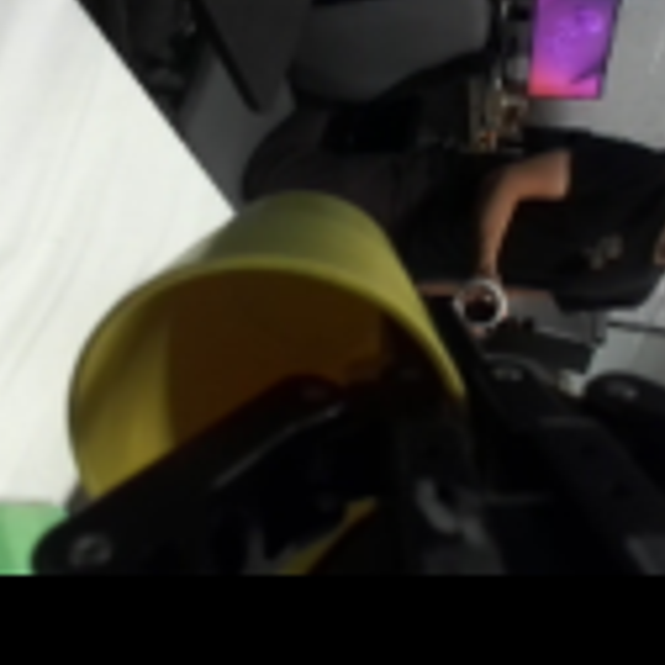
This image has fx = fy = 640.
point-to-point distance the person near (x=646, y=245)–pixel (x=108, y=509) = 177.6 cm.
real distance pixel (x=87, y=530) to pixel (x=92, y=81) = 36.8 cm.
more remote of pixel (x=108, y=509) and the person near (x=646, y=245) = The person near (x=646, y=245).
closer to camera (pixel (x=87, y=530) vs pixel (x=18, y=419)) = Pixel (x=87, y=530).
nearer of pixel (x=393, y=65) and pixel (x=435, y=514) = Pixel (x=435, y=514).
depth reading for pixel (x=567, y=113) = 320.8 cm.
